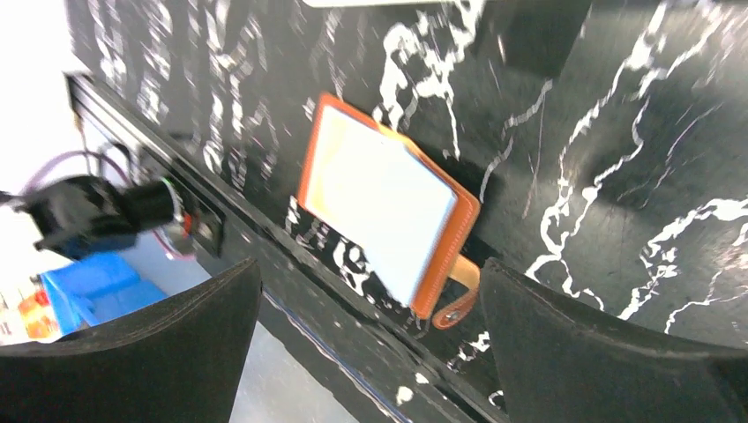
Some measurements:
How much lateral travel brings the tool tip in line with the card holder at (450, 266)? Measure in m.
Answer: right 0.05
Give me the range from the camera to the card holder at (450, 266). Measure in m. Number only.
Answer: 0.24
